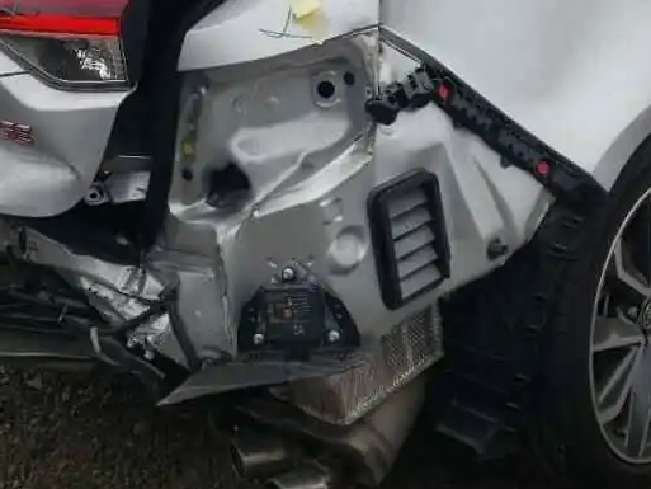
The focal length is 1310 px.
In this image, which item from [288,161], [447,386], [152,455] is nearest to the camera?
[288,161]

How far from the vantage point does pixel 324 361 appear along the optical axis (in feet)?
7.00

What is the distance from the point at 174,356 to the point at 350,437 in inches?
13.2

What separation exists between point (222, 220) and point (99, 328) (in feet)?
1.06

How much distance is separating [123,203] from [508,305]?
27.5 inches

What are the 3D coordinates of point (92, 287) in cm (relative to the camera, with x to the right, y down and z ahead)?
(-39, 7, 224)

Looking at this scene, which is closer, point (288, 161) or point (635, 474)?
point (288, 161)

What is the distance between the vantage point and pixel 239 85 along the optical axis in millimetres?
2032

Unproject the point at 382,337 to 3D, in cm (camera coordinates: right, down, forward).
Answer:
(9, 15, 216)

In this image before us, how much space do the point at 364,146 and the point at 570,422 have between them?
2.42 ft

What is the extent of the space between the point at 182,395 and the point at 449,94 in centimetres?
65

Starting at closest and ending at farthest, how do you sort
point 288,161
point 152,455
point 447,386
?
point 288,161, point 447,386, point 152,455

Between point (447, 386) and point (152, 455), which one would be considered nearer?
point (447, 386)

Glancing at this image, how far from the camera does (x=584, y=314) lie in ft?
7.83

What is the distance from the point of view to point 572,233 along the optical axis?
232 cm

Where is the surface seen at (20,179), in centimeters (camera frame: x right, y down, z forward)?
(-48, -10, 210)

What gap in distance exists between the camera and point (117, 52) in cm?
199

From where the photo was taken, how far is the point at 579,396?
7.99ft

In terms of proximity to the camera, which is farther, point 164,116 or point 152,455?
point 152,455

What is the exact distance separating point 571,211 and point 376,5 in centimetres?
55

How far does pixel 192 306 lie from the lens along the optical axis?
7.00 ft

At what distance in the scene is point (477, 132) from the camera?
2154mm

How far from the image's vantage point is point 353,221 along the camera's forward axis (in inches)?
80.5
